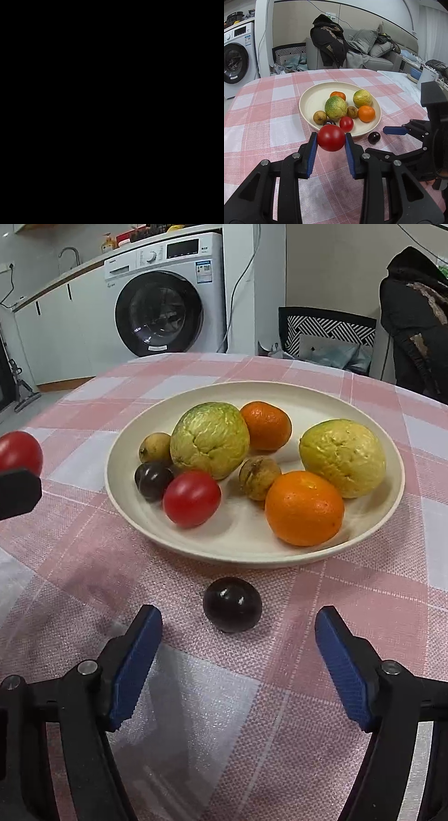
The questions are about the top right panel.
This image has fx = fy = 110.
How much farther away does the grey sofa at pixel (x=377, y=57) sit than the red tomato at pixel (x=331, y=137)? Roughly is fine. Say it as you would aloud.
Forty-seven inches.
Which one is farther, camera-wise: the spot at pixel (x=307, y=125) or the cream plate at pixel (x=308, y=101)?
The cream plate at pixel (x=308, y=101).
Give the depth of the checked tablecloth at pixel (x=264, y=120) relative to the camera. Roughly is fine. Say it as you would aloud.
Eight inches.
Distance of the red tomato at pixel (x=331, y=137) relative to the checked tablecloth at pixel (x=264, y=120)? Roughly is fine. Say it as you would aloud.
Seven inches.
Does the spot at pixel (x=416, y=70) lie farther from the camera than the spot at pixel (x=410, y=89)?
Yep.
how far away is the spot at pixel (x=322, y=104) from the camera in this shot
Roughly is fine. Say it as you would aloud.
Ten inches.
